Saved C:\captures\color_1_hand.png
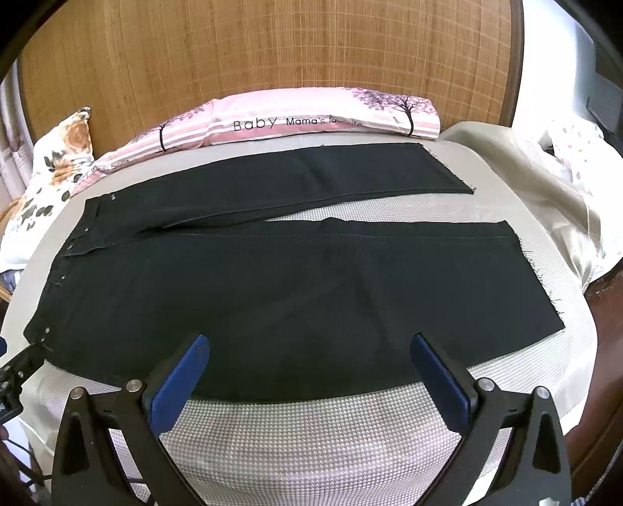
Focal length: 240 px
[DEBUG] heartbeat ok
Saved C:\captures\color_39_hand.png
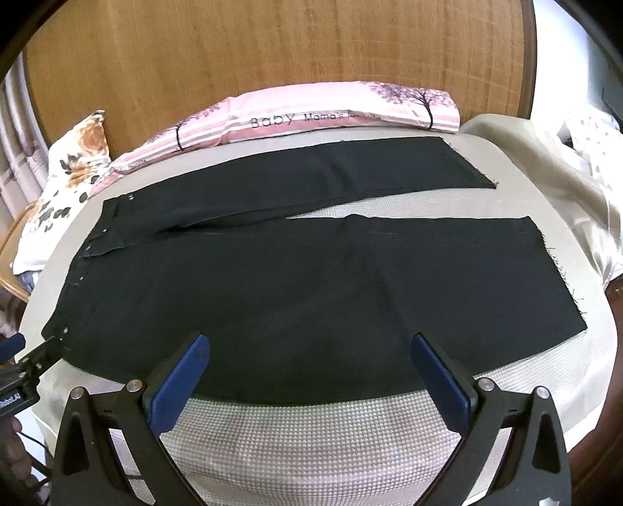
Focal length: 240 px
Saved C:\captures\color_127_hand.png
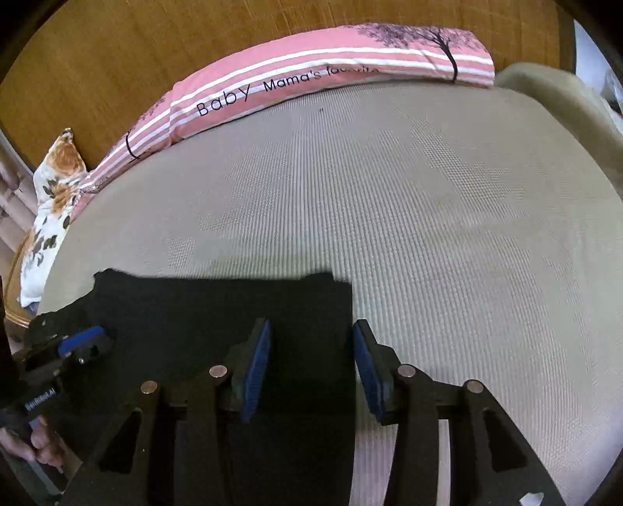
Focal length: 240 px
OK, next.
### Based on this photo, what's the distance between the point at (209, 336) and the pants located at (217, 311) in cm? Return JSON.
{"result_cm": 1.7}

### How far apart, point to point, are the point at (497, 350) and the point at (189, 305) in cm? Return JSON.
{"result_cm": 19.6}

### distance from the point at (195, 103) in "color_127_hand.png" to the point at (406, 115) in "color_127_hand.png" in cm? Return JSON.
{"result_cm": 30.4}

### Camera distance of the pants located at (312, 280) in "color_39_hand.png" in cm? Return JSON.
{"result_cm": 22.3}

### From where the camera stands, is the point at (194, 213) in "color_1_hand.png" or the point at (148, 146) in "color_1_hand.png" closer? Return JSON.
{"result": "point at (194, 213) in \"color_1_hand.png\""}

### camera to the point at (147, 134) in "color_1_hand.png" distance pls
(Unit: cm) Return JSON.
{"result_cm": 43.5}

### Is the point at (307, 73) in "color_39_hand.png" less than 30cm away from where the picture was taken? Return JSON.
{"result": false}

